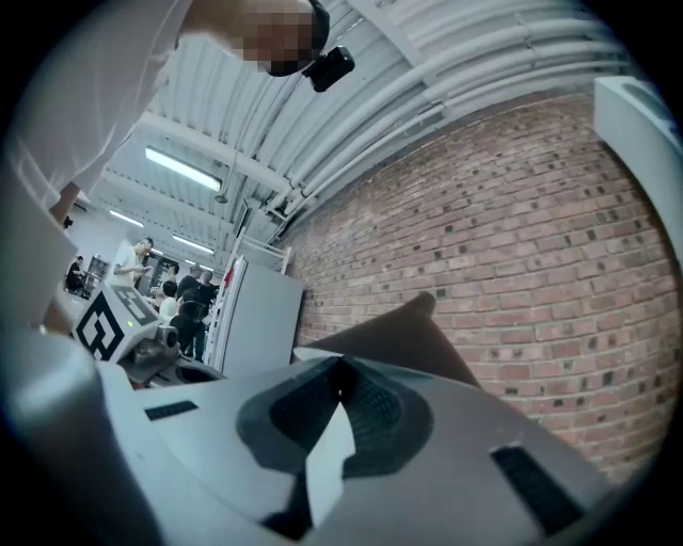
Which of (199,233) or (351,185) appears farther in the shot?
(199,233)

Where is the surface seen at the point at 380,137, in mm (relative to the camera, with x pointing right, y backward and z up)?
(317, -1067, 1126)

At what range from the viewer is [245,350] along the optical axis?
3.077 feet

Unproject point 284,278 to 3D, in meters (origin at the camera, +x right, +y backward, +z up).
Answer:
(-0.457, -1.242, -0.038)

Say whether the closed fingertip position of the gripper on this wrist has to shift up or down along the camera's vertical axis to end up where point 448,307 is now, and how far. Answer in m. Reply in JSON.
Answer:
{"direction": "down", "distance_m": 0.080}

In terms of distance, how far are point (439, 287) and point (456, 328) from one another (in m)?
0.183

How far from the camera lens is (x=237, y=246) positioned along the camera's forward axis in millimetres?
1497

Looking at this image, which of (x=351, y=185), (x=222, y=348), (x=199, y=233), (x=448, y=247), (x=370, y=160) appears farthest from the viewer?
(x=199, y=233)

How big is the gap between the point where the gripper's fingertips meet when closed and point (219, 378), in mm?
161

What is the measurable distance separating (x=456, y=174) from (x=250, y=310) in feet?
5.006

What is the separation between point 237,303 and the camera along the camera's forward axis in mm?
961

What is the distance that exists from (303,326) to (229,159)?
6.798ft

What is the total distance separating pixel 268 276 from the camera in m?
1.149

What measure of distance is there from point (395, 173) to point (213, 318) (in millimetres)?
1975

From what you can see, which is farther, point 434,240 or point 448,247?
point 434,240

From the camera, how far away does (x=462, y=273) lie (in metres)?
0.560

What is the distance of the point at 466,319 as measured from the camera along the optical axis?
0.496 m

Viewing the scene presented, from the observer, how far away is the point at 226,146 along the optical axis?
4.574ft

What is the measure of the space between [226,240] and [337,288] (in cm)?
431.6

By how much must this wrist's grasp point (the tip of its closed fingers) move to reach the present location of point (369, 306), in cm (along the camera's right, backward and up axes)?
(15.9, -75.2, -12.4)

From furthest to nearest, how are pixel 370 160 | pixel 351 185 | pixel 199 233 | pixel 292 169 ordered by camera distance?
pixel 199 233
pixel 292 169
pixel 351 185
pixel 370 160

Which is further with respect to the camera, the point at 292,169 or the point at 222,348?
the point at 292,169

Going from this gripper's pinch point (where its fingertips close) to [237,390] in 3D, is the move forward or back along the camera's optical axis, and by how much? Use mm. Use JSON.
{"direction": "back", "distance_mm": 57}

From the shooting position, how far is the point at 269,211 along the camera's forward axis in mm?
2157

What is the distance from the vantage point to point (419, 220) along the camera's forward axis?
791 millimetres

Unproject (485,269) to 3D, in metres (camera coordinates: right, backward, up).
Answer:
(0.547, -0.496, 0.019)

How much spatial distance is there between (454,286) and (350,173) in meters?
1.433
